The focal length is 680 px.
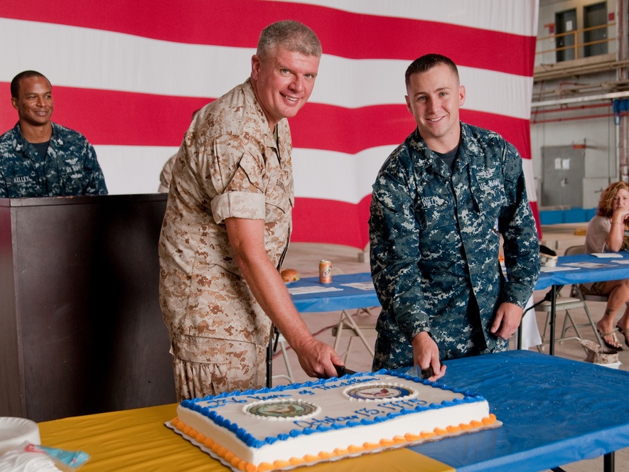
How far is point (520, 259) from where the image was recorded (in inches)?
83.3

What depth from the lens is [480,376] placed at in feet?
5.46

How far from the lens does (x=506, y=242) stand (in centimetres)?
219

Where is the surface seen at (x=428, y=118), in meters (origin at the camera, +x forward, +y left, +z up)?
(1.97, -0.33, 0.34)

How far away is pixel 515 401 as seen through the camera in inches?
56.9

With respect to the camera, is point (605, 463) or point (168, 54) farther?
point (168, 54)

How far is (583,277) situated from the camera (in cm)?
405

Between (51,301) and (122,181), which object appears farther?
(122,181)

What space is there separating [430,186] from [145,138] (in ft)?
14.5

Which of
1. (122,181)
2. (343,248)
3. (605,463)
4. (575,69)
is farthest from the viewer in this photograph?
(575,69)

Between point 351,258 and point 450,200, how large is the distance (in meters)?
7.95

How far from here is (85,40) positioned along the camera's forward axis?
222 inches

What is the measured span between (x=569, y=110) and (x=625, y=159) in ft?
9.03

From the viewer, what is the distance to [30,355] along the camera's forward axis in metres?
2.26

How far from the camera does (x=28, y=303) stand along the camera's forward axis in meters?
2.25

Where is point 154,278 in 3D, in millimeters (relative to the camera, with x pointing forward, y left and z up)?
(2565, 598, -158)

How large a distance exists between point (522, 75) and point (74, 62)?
5.21 metres

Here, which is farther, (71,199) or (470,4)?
(470,4)

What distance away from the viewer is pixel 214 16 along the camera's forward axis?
6.25 meters

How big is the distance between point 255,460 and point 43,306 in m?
1.49

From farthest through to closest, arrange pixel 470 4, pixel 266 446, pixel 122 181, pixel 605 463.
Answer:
pixel 470 4 > pixel 122 181 > pixel 605 463 > pixel 266 446

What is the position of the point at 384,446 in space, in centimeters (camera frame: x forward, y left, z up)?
(114, -12, -35)

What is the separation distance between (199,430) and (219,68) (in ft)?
17.8
